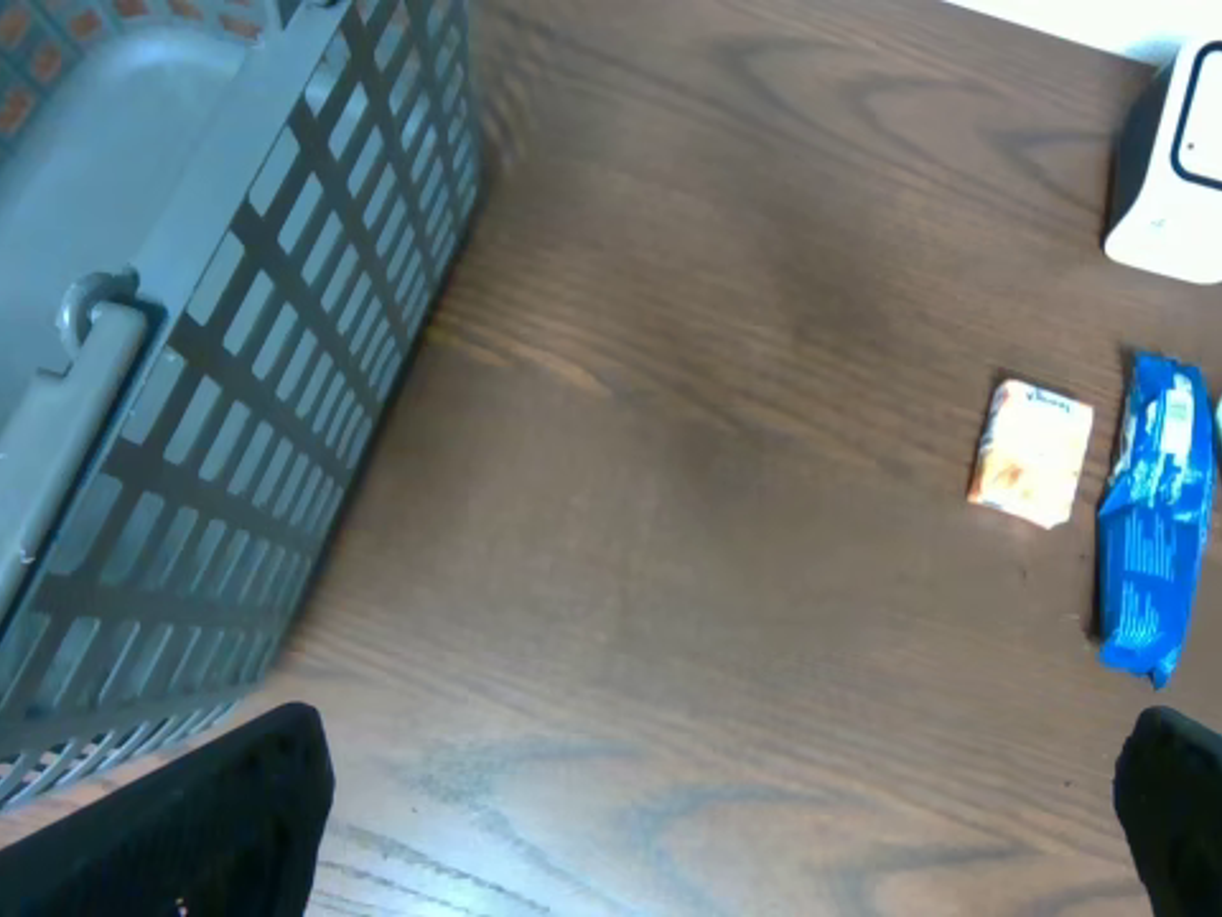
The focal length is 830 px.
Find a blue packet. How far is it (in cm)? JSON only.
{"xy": [1162, 482], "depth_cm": 47.2}
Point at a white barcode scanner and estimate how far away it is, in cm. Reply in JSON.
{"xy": [1207, 154], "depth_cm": 48.3}
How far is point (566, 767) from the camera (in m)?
0.426
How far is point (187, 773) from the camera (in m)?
0.076
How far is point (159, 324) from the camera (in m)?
0.182
